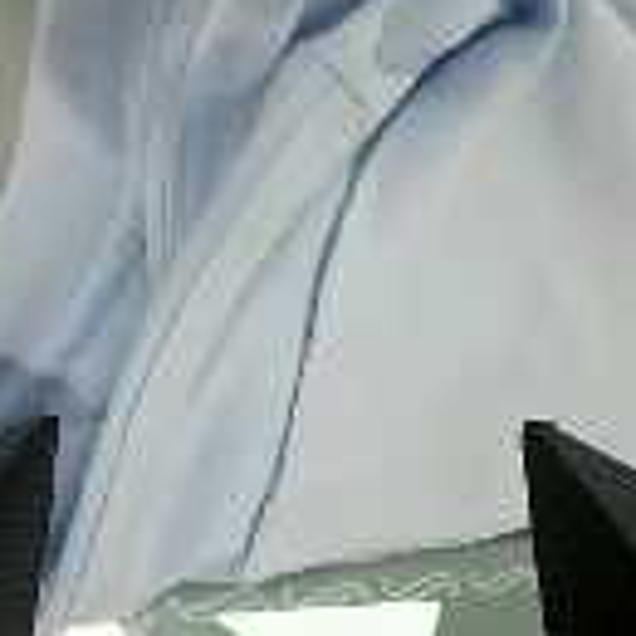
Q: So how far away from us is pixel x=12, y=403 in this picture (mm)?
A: approximately 245 millimeters
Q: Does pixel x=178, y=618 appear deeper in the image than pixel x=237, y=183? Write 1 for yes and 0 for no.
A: 1
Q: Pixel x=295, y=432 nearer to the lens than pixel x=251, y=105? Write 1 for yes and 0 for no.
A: 0
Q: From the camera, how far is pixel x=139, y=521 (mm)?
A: approximately 276 millimeters
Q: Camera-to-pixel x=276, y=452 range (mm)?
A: approximately 296 millimeters
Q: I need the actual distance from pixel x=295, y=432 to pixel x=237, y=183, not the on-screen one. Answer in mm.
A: approximately 74 millimeters
